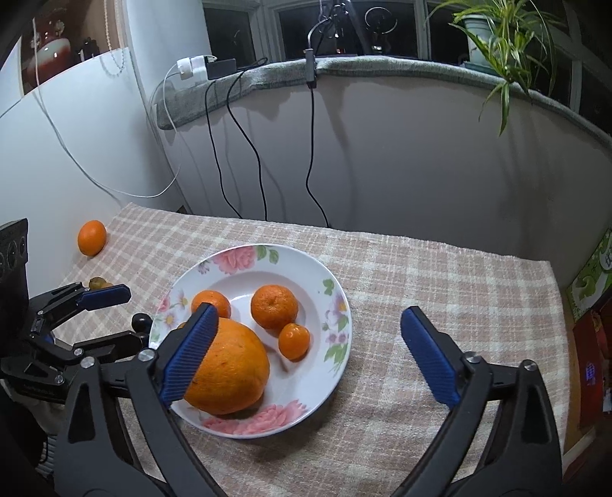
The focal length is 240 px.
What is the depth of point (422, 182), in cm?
37.7
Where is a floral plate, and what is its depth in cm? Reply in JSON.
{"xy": [298, 387], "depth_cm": 14.4}
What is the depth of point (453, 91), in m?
0.248
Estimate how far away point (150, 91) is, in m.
0.416
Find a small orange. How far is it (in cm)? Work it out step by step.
Pixel: (294, 338)
Edge pixels: (278, 341), (310, 341)
Span in pixels = 310 − 278 = 32 px
Physical span ≈ 2.4 cm
Distance from the camera = focal length × physical span / span in pixels = 240 × 2.4 / 32 = 18.0 cm
